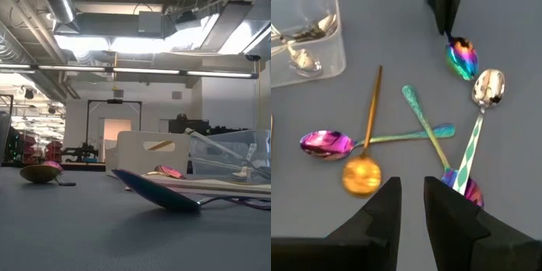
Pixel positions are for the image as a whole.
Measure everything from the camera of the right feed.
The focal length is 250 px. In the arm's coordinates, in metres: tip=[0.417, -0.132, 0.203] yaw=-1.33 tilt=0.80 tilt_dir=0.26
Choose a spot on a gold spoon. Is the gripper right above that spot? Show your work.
Gold spoon: pixel (367, 132)
Where the gripper would land: (402, 236)
Gap right in the picture: about -0.043 m
Gap up in the picture: about 0.134 m
Picture right, in the arm's axes = (cos(yaw), sin(yaw)) = (cos(-1.33), sin(-1.33)) = (0.238, -0.971)
Picture up, in the arm's axes = (-sin(yaw), cos(yaw)) = (0.971, 0.238)
Move = gap right * picture right + gap up * picture up = -0.043 * (0.238, -0.971) + 0.134 * (0.971, 0.238) = (0.120, 0.074) m
New position = tip + move = (0.417, -0.132) + (0.120, 0.074) = (0.537, -0.058) m
Distance to move = sqrt(0.120^2 + 0.074^2) = 0.141 m
Lined up (within 0.02 m)? 0.141 >= 0.02, so no
